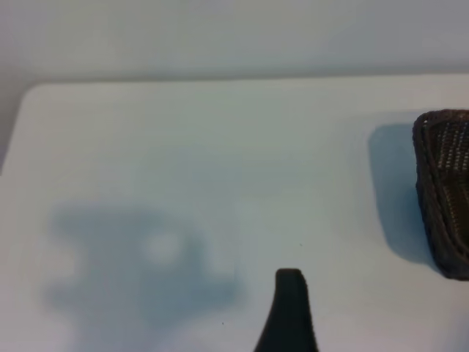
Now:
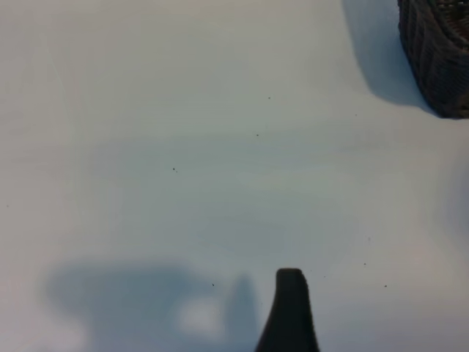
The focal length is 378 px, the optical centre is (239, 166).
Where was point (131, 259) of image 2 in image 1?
out of view
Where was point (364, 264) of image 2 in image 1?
out of view
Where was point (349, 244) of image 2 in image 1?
out of view
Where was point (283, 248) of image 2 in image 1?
out of view
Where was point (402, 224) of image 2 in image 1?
out of view
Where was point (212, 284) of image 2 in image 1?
out of view
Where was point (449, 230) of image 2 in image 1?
out of view
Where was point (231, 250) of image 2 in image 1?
out of view
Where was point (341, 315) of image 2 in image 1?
out of view
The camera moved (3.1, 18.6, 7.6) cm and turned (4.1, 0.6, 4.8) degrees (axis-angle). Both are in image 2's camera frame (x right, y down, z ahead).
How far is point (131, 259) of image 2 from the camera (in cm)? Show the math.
In image 1: out of view, so can't triangulate
Estimated depth ≈ 32.1 cm
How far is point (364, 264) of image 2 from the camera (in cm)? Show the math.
In image 1: out of view, so can't triangulate
Estimated depth ≈ 31.7 cm
